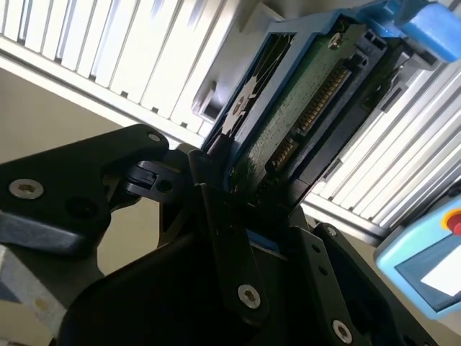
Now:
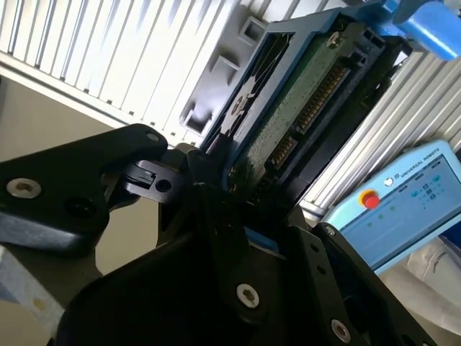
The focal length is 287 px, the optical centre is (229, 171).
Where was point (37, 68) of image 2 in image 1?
out of view
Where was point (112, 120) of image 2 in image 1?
[98, 106]
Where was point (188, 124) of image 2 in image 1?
[205, 112]
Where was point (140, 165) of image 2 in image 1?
moved
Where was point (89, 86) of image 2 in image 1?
[64, 57]
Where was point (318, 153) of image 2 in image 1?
moved
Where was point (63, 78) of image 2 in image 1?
[26, 45]
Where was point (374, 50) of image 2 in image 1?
moved
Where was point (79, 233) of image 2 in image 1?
on the gripper
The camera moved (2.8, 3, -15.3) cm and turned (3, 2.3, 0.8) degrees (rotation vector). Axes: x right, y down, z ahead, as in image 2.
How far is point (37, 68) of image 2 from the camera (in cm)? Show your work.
In image 1: out of view, so can't triangulate
Depth by eye ≈ 47.4 cm
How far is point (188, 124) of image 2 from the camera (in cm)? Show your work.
In image 1: (205, 112)
Lens distortion: small
With the camera's turn undone = (205, 112) rotated by (-3, -2.3, -0.8) degrees = (193, 128)
Shift in x = 193 - 188 = 5 px, too small to triangulate
Depth by eye ≈ 51.2 cm
